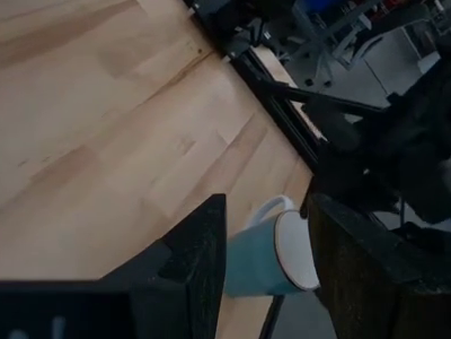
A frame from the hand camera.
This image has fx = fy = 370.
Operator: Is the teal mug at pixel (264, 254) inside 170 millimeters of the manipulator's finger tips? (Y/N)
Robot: N
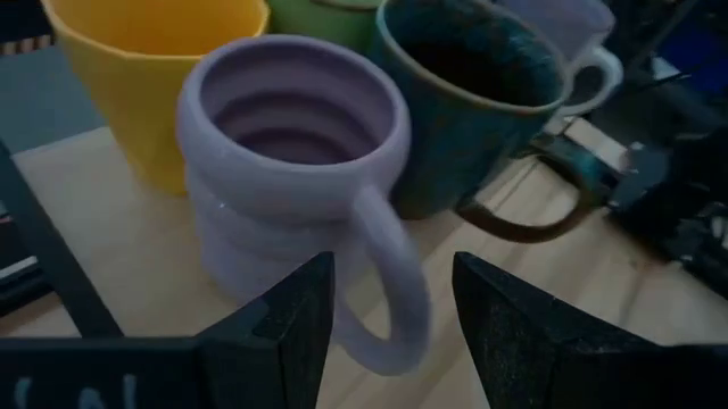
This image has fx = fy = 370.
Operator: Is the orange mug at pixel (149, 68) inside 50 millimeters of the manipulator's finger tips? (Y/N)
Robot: N
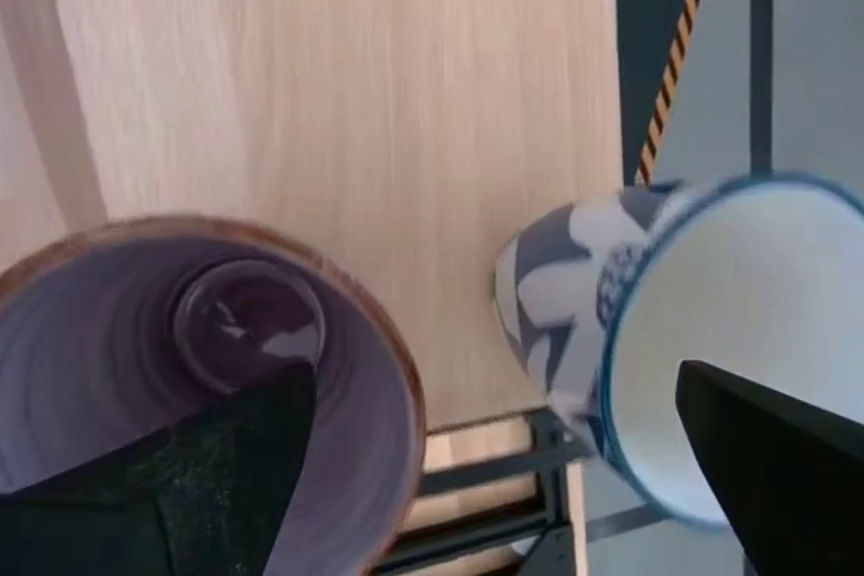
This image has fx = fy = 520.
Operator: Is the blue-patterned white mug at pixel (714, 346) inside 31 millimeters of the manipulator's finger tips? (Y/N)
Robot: N
